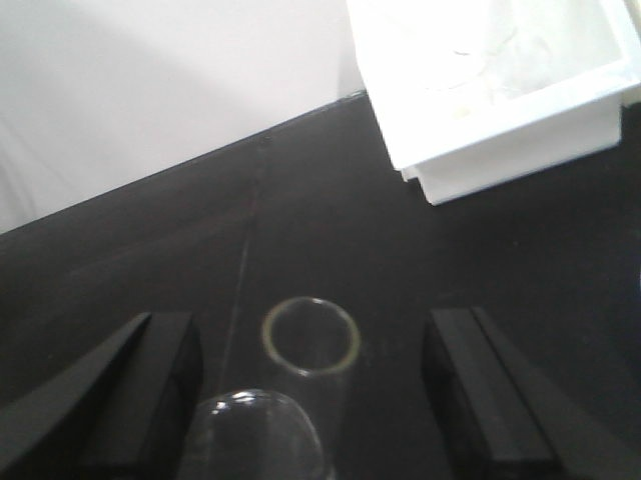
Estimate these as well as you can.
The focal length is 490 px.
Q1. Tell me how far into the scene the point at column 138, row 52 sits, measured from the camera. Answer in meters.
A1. approx. 0.574 m

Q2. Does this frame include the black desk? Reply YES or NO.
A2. YES

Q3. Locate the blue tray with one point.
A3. not found

